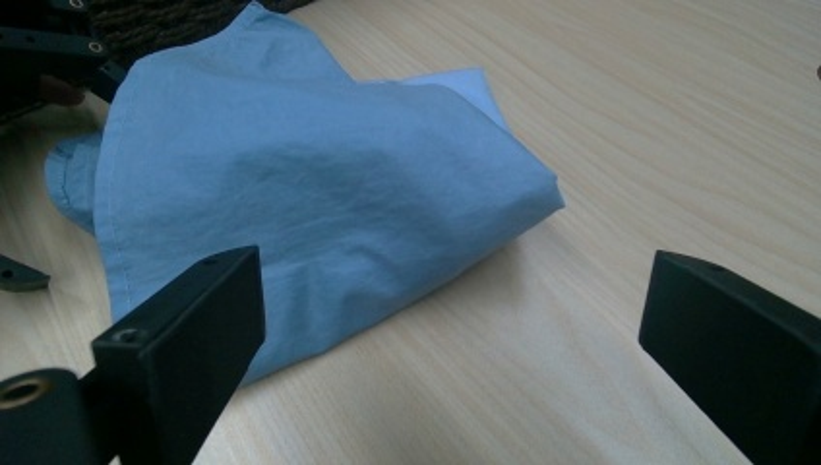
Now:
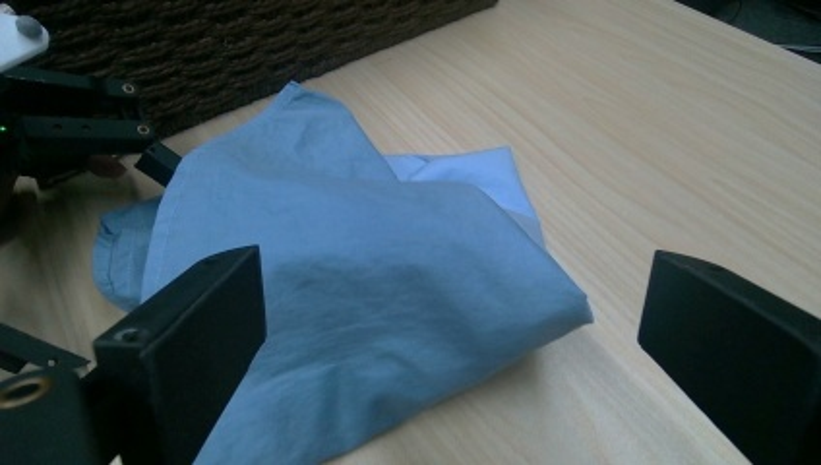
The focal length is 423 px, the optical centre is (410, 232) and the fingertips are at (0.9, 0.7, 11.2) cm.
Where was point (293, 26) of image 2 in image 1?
out of view
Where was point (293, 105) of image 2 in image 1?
[256, 26]
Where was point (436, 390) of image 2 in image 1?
[409, 284]
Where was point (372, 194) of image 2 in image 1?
[336, 89]
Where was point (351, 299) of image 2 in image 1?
[316, 190]
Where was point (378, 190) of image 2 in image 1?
[344, 90]
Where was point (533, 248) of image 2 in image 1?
[501, 134]
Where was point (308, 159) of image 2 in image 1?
[274, 77]
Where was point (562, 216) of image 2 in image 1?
[536, 132]
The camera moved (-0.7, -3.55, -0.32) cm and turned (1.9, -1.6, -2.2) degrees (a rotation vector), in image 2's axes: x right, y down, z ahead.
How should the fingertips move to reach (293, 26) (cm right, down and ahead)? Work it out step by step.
In image 1: out of view, so can't triangulate
Depth ≈ 27.9 cm
Right of the camera = (x - centre x) · depth / focal length = (293 - 410) · 27.9 / 423 = -7.7 cm
Down from the camera = (y - centre y) · depth / focal length = (26 - 232) · 27.9 / 423 = -13.6 cm
Offset = (right, down, depth) - fingertips = (-7.7, -13.6, 27.9) - (0.9, 0.7, 11.2) = (-8.6, -14.3, 16.7) cm
Between the fingers? no
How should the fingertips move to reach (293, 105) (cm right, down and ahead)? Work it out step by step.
In image 1: (256, 26)
Lens distortion: small
With the camera's turn undone = (256, 26) rotated by (-1.9, 1.6, 2.2) degrees = (279, 40)
Disparity in y = 40 - 105 = -65 px
Pixels from centre = 40 - 232 = -192 px
Depth = (focal length · move down - pixels from centre · move ahead) / disparity = (423 · (-3.55) - (-192) · (-0.32)) / (-65) = (-1501.65 - 61.44) / (-65) = -1563.09 / (-65) = 24.0 cm
Right of the camera = (x - centre x) · depth / focal length = (293 - 410) · 24.0 / 423 = -6.6 cm
Down from the camera = (y - centre y) · depth / focal length = (105 - 232) · 24.0 / 423 = -7.2 cm
Offset = (right, down, depth) - fingertips = (-6.6, -7.2, 24.0) - (0.9, 0.7, 11.2) = (-7.5, -7.9, 12.8) cm
Between the fingers? no
